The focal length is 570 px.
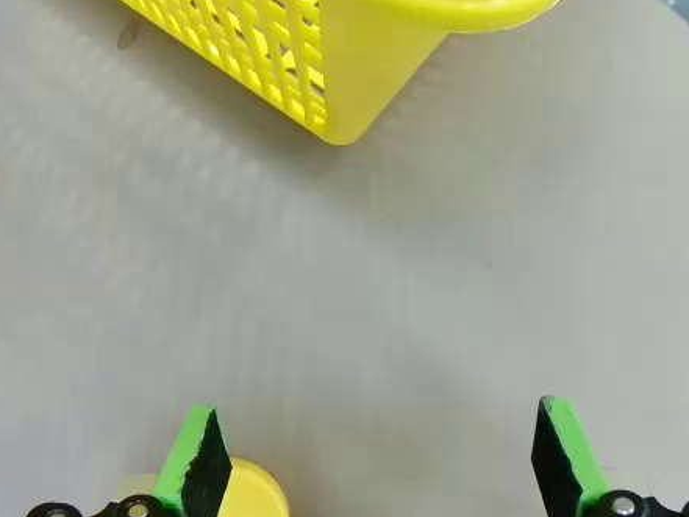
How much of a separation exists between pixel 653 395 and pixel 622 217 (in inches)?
3.41

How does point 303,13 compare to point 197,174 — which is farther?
point 197,174

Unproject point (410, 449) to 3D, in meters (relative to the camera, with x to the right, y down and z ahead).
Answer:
(0.028, 0.085, 0.242)

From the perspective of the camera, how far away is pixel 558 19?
0.264 m

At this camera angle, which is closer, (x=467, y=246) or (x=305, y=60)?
(x=305, y=60)

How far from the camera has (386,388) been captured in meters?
0.247

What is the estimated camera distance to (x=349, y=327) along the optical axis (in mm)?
253

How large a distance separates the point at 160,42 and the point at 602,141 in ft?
0.773

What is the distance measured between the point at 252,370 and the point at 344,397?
0.043 meters

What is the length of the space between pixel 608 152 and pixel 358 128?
0.405 feet

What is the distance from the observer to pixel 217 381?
254 millimetres

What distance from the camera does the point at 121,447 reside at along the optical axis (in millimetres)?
253

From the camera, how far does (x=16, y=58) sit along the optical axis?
0.961 ft

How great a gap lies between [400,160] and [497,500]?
163 millimetres

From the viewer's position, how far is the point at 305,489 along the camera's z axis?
0.243 metres

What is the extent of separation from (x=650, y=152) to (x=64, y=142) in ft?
1.001

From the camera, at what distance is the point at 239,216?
0.265m

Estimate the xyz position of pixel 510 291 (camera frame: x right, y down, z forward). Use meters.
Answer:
(0.074, 0.015, 0.249)

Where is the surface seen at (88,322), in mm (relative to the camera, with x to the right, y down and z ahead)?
(-127, 32, 263)

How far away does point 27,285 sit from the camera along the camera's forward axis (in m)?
0.270

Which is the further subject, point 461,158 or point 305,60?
point 461,158
